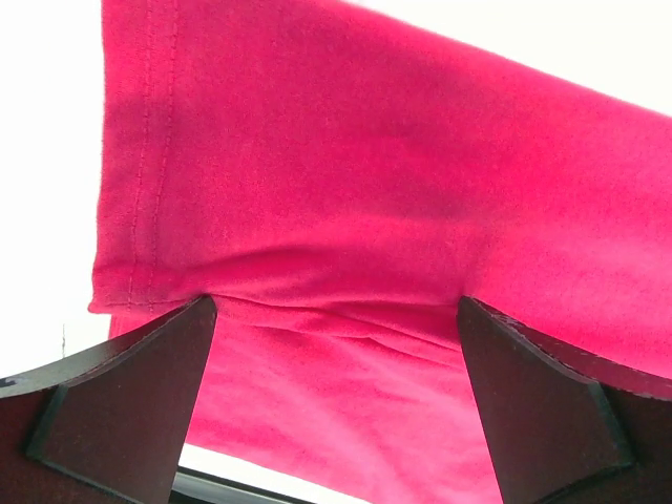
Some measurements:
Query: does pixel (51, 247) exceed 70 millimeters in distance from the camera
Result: Yep
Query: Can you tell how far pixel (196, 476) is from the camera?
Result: 229 millimeters
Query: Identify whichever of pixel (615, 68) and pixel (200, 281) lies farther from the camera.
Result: Pixel (200, 281)
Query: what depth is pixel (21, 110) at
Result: 136 millimeters
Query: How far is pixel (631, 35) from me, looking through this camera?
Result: 111 millimeters
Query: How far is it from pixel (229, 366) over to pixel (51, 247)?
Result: 85 millimeters
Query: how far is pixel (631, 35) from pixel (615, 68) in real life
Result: 8 millimeters
